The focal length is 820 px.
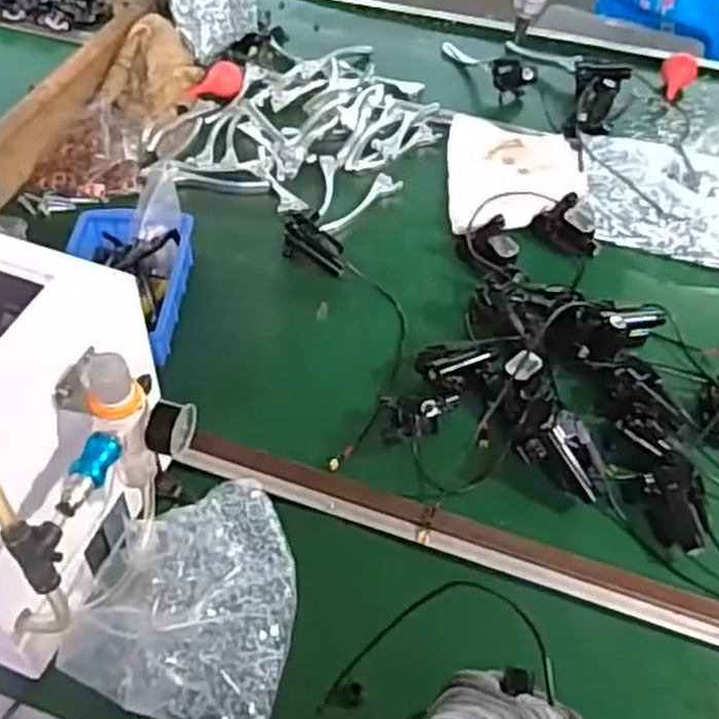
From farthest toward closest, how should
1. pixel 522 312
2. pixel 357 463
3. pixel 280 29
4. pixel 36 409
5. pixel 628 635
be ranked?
pixel 280 29 > pixel 522 312 > pixel 357 463 > pixel 628 635 > pixel 36 409

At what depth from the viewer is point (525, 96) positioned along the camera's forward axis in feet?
3.929

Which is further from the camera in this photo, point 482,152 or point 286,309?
point 482,152

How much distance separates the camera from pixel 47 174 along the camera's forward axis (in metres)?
1.035

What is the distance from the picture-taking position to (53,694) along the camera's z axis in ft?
2.151

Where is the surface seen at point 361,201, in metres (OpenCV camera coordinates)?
(0.002, -0.201, 1.030)

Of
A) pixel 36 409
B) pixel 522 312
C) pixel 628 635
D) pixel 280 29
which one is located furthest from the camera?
pixel 280 29

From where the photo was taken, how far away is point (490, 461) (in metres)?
0.825

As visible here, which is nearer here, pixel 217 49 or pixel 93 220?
pixel 93 220

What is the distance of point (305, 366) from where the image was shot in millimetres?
903

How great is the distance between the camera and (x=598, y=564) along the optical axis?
752mm

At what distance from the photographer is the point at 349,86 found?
1.172 meters

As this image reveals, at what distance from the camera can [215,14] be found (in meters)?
1.178

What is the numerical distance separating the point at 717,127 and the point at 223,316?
2.472ft

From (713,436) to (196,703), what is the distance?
549mm

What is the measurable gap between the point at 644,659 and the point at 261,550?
1.128 feet

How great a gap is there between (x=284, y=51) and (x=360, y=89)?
0.570 ft

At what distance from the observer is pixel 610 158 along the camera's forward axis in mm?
1073

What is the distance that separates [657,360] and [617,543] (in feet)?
0.761

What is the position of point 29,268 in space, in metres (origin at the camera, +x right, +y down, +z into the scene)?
(-0.249, -0.068, 0.606)

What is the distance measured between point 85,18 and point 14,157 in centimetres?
40.7

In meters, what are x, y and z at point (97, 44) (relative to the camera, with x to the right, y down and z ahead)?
(-0.359, -0.432, 1.098)

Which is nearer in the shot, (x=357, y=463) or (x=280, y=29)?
(x=357, y=463)
